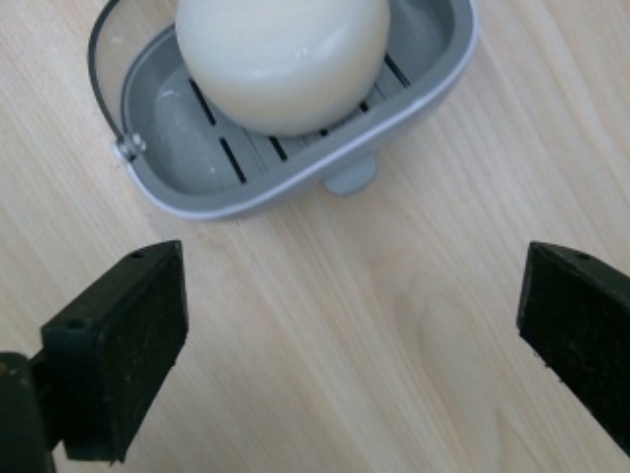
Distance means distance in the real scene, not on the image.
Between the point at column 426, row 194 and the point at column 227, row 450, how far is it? My estimate is 15.9 centimeters.
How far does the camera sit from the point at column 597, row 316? It's roughly 7.4 centimeters from the lens.
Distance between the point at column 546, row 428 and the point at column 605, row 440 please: Estimated: 3.2 centimeters.
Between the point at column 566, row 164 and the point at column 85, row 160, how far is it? It's about 22.2 centimeters.
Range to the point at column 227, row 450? Roughly 21.3 centimeters from the viewpoint.
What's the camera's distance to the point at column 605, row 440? Approximately 21.6 centimeters.
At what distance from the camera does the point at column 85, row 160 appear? It's about 19.6 centimeters away.
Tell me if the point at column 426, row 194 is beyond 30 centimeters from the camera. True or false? false
